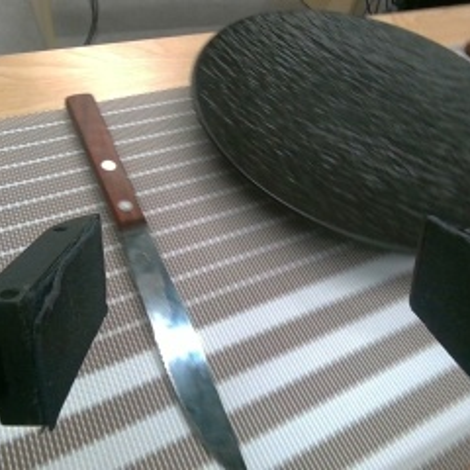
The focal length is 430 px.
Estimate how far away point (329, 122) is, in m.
0.25
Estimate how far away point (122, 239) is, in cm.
19.0
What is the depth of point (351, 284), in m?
0.20
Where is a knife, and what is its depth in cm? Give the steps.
Location: (147, 284)
Edges: (136, 290), (169, 278)
Apparent size = sqrt((169 - 136)**2 + (290 - 278)**2) = 35 px
True size ~ 1.5 cm
Depth = focal length * true size / apparent size = 430 * 1.5 / 35 = 18.4 cm
